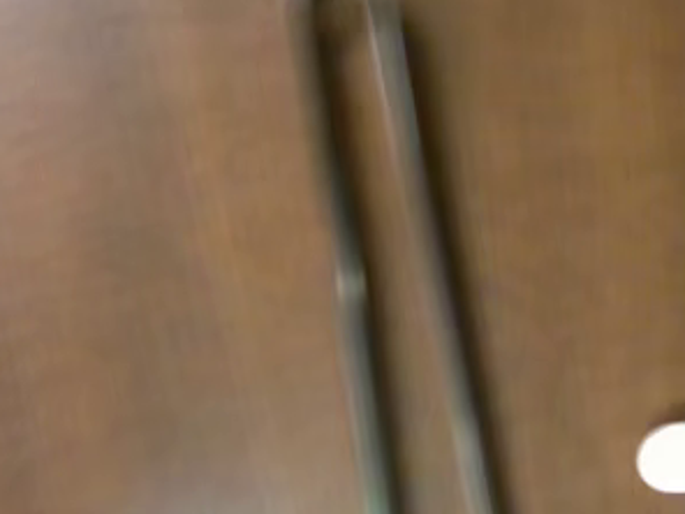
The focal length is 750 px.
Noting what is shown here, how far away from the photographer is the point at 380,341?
0.213 metres

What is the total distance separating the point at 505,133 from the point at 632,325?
0.222ft

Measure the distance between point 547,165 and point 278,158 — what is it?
7.3 cm

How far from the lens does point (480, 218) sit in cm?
20.7

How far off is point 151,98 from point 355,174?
0.054m

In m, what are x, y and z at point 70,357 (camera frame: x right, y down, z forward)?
(-0.071, 0.027, 0.216)

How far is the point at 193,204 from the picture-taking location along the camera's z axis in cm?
20.9

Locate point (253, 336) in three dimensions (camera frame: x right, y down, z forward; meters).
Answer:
(-0.023, 0.022, 0.214)

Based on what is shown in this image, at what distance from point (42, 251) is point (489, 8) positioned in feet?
0.436

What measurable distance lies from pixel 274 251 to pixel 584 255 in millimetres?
86

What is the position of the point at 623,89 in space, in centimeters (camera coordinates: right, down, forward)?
(7.8, -4.7, 20.1)

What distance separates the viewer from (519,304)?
210 mm

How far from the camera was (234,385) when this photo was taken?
0.216m

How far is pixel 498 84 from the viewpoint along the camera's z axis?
0.663ft

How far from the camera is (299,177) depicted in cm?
20.7

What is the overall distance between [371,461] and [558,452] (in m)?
0.056

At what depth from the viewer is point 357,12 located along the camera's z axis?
20.0 centimetres

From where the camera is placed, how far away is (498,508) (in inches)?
8.63
